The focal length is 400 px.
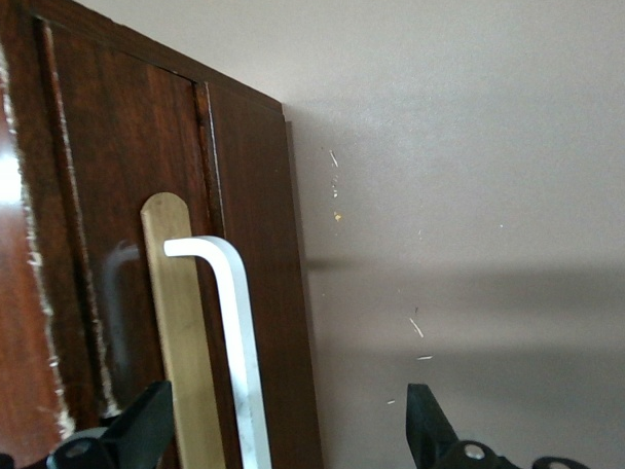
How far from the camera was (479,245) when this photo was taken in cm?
27.7

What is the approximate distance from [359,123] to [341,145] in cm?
2.0

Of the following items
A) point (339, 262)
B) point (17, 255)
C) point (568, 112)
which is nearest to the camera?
point (17, 255)

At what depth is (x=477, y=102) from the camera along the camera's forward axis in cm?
26.8

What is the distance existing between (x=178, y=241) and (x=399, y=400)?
226 millimetres

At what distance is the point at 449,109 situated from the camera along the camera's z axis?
275mm

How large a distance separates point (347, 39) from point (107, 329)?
0.825 ft

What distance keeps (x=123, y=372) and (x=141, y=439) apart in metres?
0.03

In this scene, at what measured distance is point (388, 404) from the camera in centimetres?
31.2

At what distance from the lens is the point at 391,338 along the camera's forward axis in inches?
12.02

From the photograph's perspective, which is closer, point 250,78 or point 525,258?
point 525,258

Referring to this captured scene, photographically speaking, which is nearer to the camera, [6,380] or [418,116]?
[6,380]

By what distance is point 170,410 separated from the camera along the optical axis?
147mm

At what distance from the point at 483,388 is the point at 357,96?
0.23 meters

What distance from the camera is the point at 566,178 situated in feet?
0.84

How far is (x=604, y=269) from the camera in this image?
254 millimetres

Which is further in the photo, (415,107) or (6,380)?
(415,107)

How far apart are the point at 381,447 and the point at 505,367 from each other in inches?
4.68

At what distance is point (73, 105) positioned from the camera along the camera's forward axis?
13.8 cm

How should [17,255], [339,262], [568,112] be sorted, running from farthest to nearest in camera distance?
[339,262]
[568,112]
[17,255]

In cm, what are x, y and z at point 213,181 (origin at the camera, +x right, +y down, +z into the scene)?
(-5.2, -2.8, 21.1)

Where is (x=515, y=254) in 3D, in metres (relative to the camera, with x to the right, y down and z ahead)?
(0.139, 0.014, 0.270)

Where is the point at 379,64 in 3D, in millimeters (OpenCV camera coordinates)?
(48, -122, 287)
